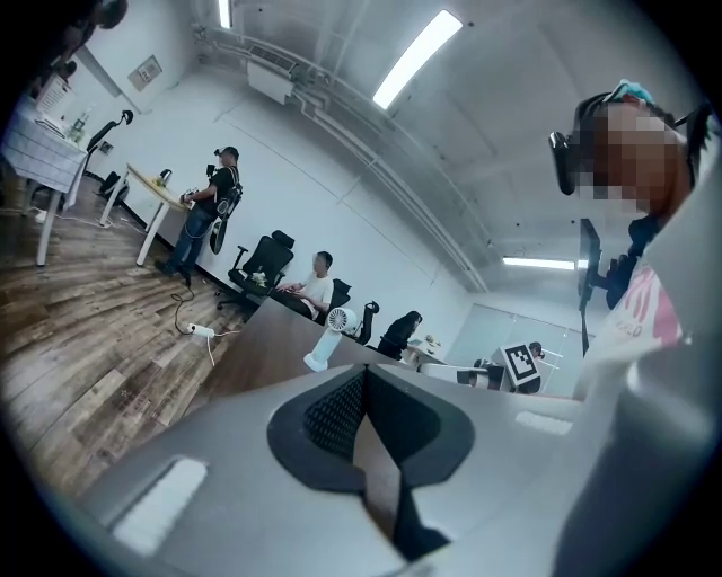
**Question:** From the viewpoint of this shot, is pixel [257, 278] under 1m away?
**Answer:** no

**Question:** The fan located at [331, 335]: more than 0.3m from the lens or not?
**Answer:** yes

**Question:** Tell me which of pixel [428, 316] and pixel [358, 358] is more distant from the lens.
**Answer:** pixel [428, 316]

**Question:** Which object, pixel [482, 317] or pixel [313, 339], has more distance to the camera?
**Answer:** pixel [482, 317]

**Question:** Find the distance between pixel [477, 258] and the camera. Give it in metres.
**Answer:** 3.74

